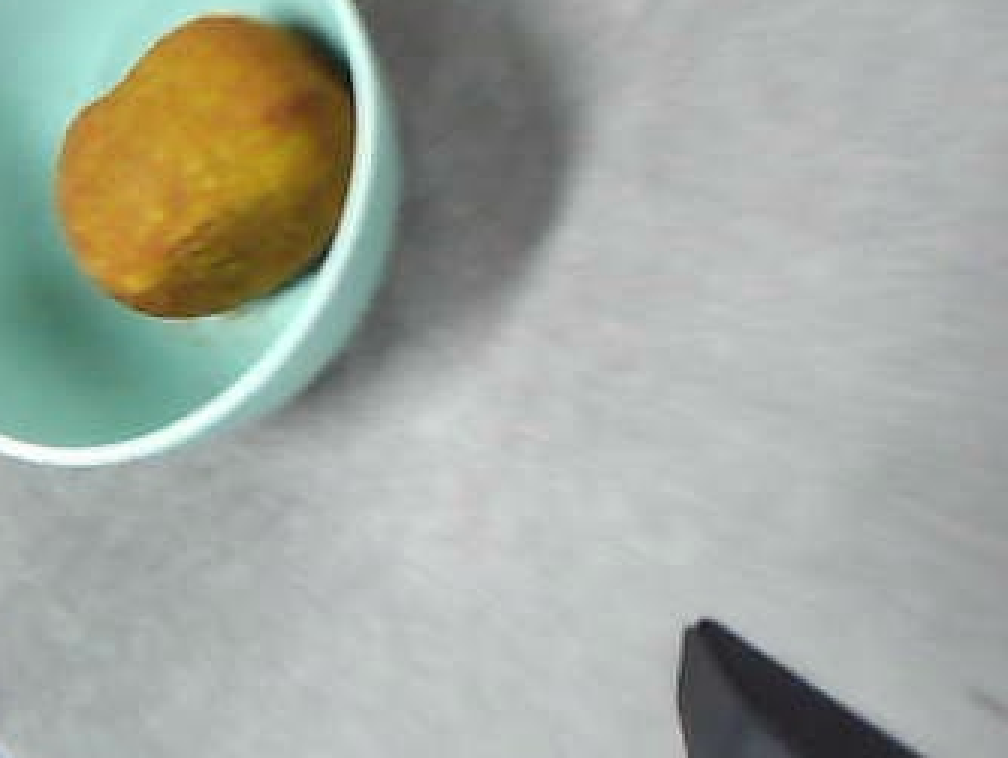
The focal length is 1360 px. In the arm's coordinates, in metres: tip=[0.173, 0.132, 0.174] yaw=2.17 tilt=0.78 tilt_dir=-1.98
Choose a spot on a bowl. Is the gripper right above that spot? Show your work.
Bowl: pixel (22, 354)
Going straight down, the gripper lands at: (712, 702)
Offset right in the image: about -0.138 m
Offset up in the image: about 0.073 m
Image right, in the arm's axes = (cos(yaw), sin(yaw)) = (cos(2.17), sin(2.17)) = (-0.564, 0.826)
Image up, in the arm's axes = (-sin(yaw), cos(yaw)) = (-0.826, -0.564)
Move = offset right * image right + offset up * image up = -0.138 * (-0.564, 0.826) + 0.073 * (-0.826, -0.564) = (0.018, -0.155) m
Goal = tip + move = (0.173, 0.132) + (0.018, -0.155) = (0.191, -0.023) m
Length of the move = sqrt(0.018^2 + (-0.155)^2) = 0.156 m
Lined up (within 0.02 m)? 0.156 >= 0.02, so no
